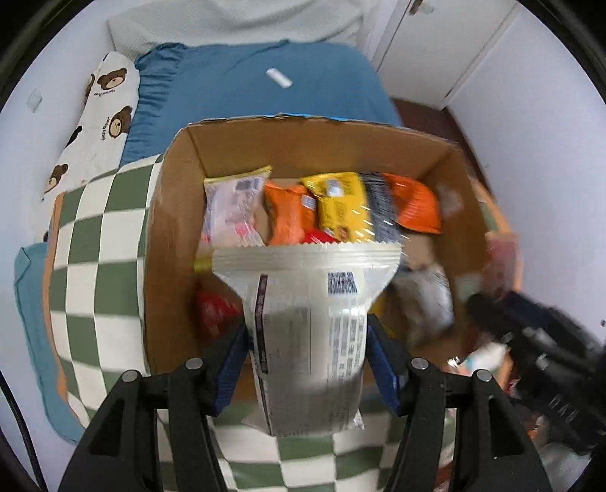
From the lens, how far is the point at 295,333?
0.088 metres

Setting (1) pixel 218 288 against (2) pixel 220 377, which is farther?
(1) pixel 218 288

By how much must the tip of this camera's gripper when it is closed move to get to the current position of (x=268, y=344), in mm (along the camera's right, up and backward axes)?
(-15, 0, 42)

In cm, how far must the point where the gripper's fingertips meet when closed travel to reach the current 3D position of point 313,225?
16.3

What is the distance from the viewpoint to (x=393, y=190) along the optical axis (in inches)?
11.24

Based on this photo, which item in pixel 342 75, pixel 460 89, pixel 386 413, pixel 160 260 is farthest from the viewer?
pixel 460 89

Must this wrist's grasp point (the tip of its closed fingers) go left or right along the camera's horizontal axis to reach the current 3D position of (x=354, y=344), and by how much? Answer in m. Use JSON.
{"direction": "right", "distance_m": 0.021}

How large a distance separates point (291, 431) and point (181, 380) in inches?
2.64

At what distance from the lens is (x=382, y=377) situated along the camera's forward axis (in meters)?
0.079

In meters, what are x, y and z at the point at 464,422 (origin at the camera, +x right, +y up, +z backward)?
(0.055, -0.057, -0.050)

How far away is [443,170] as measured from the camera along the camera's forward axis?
0.268m

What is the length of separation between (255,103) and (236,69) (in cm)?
29.3

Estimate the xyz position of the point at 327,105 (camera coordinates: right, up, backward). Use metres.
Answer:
(0.093, 0.635, -0.815)

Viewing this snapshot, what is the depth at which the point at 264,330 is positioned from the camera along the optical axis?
8.8 centimetres

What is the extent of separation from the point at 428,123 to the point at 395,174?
1.949m

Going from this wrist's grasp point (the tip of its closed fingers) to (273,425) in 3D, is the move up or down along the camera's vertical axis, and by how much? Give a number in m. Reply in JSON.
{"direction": "down", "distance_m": 0.049}

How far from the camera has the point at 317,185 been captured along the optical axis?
0.913 ft

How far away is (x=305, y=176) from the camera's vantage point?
28.5 cm

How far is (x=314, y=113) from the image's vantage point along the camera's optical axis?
2.610ft

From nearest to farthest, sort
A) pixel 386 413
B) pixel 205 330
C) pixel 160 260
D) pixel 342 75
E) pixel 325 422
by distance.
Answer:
pixel 325 422, pixel 160 260, pixel 205 330, pixel 386 413, pixel 342 75

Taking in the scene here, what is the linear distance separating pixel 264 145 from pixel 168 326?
20.3 cm

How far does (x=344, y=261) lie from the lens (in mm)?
98

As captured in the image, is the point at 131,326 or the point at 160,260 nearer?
the point at 160,260

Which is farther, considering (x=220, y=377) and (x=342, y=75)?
(x=342, y=75)

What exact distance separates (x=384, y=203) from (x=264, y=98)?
81.7 centimetres

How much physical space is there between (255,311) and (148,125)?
3.336ft

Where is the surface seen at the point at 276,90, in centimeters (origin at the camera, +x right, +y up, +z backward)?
(-12.4, 71.6, -80.2)
